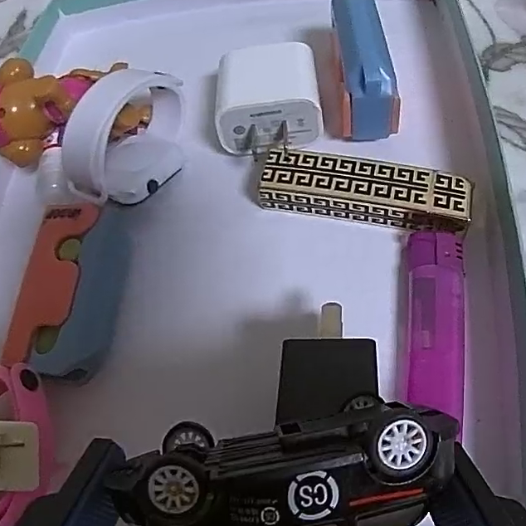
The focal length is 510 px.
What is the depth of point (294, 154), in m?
0.191
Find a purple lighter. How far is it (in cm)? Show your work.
Position in the image: (436, 315)
Edge pixels: (403, 334), (465, 334)
Apparent span = 465 - 403 = 62 px
Physical span ≈ 2.1 cm
Distance = focal length * physical span / apparent span = 510 * 2.1 / 62 = 17.3 cm
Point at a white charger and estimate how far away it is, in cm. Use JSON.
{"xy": [266, 99], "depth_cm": 18.5}
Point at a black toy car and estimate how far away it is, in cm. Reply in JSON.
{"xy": [287, 473], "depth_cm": 9.1}
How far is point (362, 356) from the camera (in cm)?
13.6
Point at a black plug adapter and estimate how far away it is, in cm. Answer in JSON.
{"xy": [328, 382], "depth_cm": 13.4}
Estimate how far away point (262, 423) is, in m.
0.171
